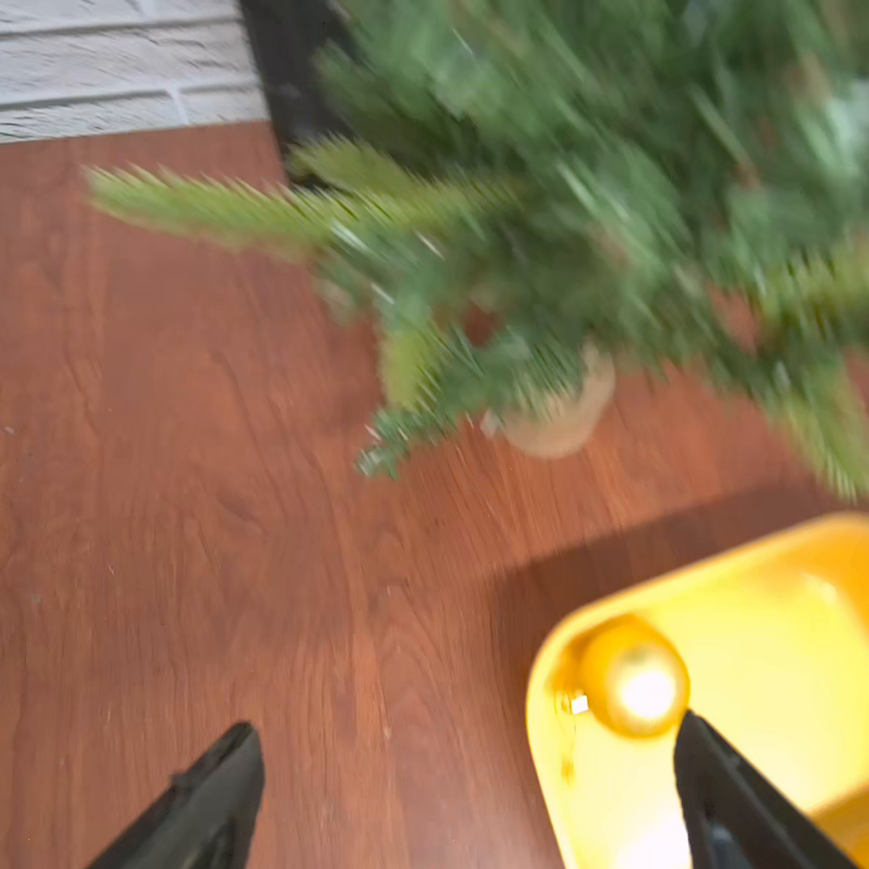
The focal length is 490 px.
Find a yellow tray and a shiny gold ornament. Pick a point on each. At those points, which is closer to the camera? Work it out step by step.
Yellow tray: pixel (856, 680), depth ≈ 30.0 cm
Shiny gold ornament: pixel (636, 683), depth ≈ 25.1 cm
Depths: 25.1 < 30.0
Closer: shiny gold ornament
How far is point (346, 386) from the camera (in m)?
0.357
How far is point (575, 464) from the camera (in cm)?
34.6
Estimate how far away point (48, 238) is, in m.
0.392
